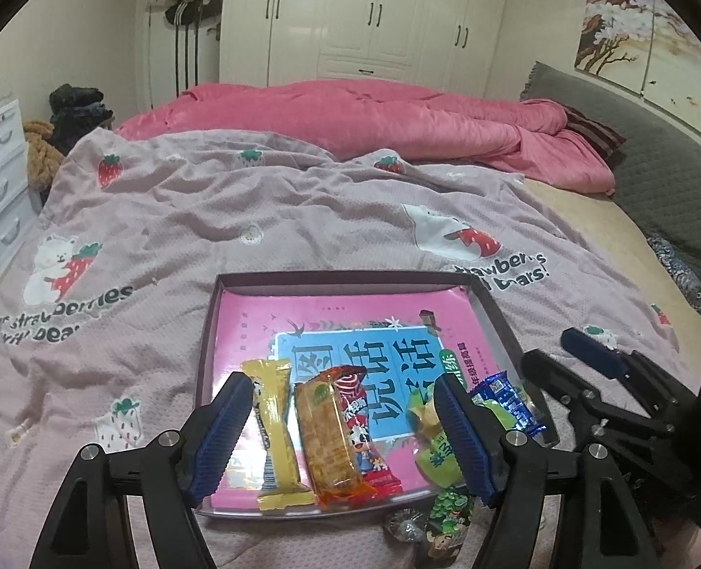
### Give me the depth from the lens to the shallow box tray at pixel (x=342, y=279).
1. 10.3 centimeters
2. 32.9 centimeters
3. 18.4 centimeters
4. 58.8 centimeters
2

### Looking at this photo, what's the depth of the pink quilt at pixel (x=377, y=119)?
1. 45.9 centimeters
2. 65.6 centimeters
2

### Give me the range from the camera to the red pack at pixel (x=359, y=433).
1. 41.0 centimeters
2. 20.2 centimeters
2

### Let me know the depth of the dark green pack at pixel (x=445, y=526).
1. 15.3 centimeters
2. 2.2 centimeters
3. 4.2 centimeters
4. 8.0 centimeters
1

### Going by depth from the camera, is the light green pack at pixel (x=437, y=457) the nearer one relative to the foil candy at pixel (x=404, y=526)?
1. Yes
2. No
2

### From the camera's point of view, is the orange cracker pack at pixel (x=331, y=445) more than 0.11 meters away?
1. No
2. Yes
2

